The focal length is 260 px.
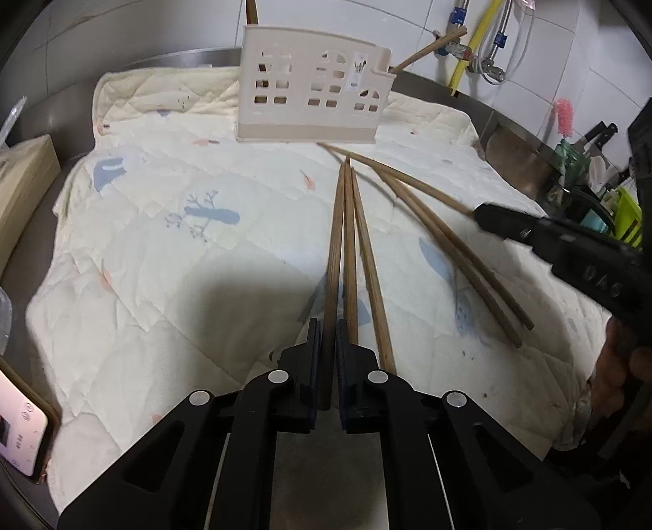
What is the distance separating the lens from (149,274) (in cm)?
13.3

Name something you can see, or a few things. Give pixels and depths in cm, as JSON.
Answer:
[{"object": "house-shaped holder", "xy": [313, 102], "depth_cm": 25.4}, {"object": "quilted mat", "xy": [169, 285], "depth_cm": 13.3}]

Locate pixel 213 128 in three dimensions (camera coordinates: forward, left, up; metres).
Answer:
(0.270, 0.145, 0.174)

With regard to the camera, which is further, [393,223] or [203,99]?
[203,99]

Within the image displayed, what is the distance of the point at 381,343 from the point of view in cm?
13.4

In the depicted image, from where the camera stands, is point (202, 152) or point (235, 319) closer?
point (235, 319)

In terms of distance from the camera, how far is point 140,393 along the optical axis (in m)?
0.09

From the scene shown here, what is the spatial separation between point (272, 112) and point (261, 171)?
87 millimetres

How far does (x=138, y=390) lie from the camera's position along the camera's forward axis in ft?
0.29

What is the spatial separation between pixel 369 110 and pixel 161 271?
29.9 centimetres

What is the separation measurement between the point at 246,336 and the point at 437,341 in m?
0.11

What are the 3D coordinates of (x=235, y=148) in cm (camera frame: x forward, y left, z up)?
(25.1, 10.2, 13.0)

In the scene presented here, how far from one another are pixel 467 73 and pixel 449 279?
0.56m

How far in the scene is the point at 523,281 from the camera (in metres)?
0.20

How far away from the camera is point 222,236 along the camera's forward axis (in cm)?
16.6

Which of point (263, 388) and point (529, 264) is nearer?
point (263, 388)

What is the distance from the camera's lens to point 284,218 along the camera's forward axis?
0.624ft

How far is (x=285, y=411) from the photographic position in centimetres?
6.8
